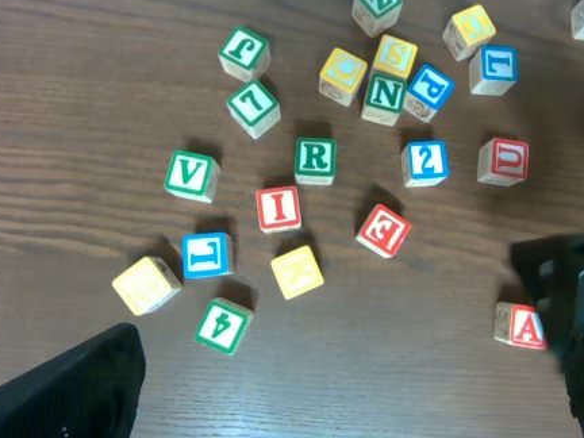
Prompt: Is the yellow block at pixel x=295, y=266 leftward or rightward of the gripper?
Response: Left.

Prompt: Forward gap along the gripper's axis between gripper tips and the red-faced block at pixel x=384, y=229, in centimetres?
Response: 21 centimetres.

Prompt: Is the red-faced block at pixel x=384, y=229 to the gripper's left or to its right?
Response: Right.

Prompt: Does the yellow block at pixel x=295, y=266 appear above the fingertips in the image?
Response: Yes.

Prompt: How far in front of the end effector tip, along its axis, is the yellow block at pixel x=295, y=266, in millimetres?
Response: 191 millimetres.

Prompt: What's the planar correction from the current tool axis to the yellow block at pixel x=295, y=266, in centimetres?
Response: Left 4 centimetres, down 11 centimetres.

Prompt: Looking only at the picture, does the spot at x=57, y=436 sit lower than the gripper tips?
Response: Yes.

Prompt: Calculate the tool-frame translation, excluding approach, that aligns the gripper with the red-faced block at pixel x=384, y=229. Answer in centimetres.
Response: Right 3 centimetres, down 10 centimetres.

